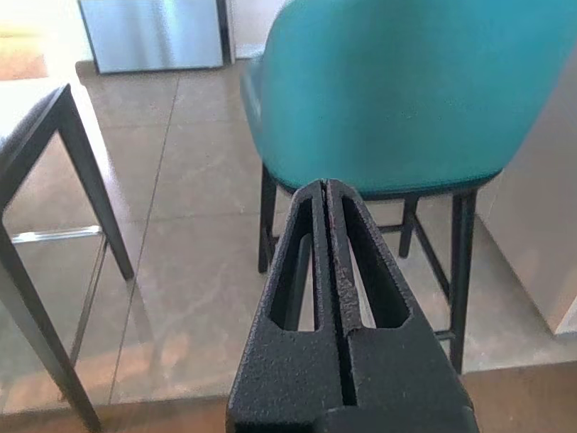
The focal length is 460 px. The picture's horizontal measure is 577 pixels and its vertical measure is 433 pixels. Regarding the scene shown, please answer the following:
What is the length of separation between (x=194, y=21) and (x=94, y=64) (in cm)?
63.7

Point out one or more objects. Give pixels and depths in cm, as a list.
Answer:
- teal backrest [413, 72]: 49.6 cm

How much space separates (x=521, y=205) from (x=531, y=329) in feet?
1.019

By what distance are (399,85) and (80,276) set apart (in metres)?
1.084

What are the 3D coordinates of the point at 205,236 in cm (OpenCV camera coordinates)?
(-25.2, 6.1, 139.4)

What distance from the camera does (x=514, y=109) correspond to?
0.564 metres

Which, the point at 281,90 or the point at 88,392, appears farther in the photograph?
the point at 88,392

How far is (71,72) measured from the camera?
7.580ft

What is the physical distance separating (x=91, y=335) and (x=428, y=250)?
838 mm

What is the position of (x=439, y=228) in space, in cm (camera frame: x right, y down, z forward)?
(46.6, 3.6, 141.3)

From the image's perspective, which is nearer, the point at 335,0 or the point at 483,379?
the point at 335,0

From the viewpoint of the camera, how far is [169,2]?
208.3 centimetres

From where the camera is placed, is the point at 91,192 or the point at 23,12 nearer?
the point at 91,192

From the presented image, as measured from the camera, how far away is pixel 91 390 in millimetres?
1020

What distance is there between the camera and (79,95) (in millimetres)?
2113

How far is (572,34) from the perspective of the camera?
497 millimetres

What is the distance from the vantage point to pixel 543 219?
3.291ft

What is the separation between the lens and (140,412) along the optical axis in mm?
983
